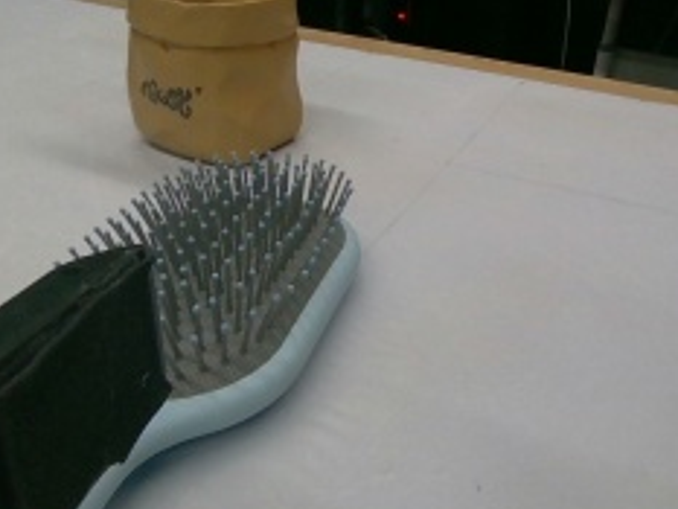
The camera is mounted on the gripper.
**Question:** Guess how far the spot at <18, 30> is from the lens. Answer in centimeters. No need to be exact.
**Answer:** Around 51 cm.

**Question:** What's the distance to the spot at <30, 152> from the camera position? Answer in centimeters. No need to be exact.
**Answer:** About 33 cm.

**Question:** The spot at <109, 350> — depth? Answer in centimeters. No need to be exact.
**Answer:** Around 8 cm.

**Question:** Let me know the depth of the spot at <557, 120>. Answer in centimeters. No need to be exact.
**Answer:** The depth is 36 cm.

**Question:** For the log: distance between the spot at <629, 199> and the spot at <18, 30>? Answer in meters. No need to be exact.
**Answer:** They're about 0.47 m apart.

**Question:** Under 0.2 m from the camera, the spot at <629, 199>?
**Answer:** no

